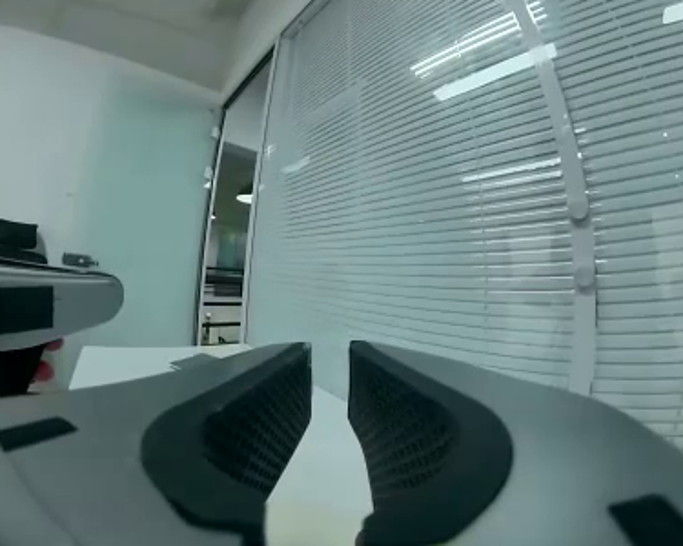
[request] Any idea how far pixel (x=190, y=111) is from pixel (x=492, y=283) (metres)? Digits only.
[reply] 2.33
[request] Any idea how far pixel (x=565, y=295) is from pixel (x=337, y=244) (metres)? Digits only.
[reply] 0.55
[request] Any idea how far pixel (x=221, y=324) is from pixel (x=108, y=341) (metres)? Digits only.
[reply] 0.84
